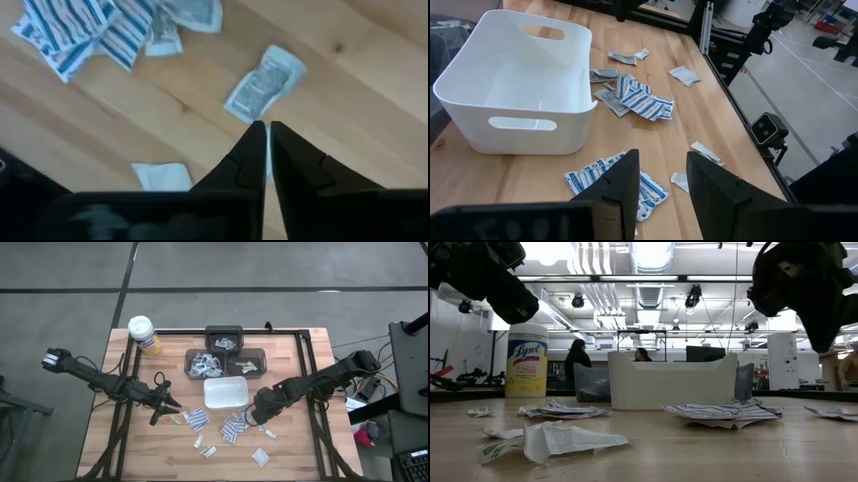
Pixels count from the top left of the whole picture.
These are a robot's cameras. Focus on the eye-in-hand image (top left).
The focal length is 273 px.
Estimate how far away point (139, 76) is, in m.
0.207
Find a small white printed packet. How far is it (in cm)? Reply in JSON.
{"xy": [265, 91], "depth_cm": 18.3}
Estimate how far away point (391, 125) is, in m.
0.174
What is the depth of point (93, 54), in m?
0.209
